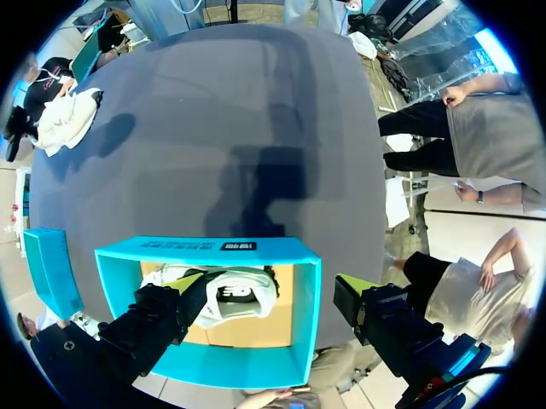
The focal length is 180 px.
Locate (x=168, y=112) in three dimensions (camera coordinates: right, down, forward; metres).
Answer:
(-0.241, -0.224, 0.328)

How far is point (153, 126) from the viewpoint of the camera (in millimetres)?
326

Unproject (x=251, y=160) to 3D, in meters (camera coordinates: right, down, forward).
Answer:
(-0.041, -0.095, 0.349)

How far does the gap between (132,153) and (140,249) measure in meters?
0.25

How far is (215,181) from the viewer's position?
344 millimetres

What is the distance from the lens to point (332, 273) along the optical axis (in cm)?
37.2

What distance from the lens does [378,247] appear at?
38.2cm

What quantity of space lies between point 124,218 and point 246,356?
1.438ft

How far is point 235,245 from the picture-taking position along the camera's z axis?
284mm

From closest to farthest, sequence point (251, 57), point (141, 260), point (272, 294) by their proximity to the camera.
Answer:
point (141, 260), point (272, 294), point (251, 57)

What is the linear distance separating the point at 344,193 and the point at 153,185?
419mm

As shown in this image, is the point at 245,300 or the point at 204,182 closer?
the point at 245,300

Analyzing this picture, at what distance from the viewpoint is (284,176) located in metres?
0.36

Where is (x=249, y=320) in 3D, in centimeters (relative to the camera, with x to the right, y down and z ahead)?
(-5.1, 25.7, 35.3)

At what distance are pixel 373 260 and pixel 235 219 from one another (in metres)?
0.34

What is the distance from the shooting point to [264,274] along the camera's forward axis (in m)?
0.29

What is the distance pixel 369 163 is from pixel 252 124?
0.924 ft

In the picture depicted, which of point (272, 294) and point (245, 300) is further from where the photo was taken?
point (245, 300)

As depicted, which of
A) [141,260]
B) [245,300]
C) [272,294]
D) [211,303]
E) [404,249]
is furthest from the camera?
[404,249]

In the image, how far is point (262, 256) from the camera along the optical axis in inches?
9.21

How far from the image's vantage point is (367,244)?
379 mm

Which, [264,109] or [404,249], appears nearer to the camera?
[264,109]

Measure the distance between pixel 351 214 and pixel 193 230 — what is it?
1.117ft
